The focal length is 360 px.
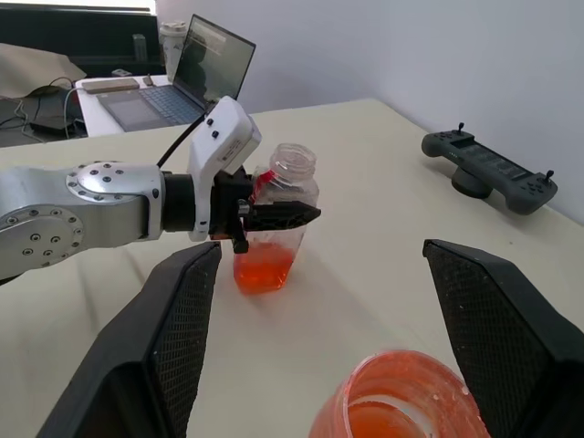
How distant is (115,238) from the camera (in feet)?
0.861

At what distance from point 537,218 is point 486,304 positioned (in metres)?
0.595

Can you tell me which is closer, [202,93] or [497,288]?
[497,288]

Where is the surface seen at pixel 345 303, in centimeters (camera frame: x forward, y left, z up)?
(38.0, -6.1, -8.9)

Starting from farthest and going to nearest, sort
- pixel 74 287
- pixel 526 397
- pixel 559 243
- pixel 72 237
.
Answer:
pixel 559 243
pixel 74 287
pixel 72 237
pixel 526 397

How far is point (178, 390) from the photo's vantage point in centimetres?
6.7

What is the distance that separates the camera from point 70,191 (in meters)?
0.239

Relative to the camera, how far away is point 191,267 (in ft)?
0.260

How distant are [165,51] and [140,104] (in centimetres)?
22.6

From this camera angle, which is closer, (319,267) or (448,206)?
(319,267)

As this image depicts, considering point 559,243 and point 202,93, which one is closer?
point 559,243

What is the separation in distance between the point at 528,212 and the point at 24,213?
0.580m

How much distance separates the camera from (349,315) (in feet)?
1.208

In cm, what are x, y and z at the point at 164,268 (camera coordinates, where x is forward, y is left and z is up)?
(7.8, 2.7, -1.1)

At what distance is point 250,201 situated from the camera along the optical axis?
29.7 centimetres

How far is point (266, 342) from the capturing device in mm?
333

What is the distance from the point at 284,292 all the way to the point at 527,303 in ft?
1.066

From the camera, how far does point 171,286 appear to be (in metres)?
0.071

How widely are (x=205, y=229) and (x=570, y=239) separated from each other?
53.5 centimetres

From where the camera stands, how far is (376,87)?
84.2cm

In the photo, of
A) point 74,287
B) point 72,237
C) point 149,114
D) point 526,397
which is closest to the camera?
point 526,397

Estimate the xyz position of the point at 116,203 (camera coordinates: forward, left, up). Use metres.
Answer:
(0.246, 0.118, 0.010)

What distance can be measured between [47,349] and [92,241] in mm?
125
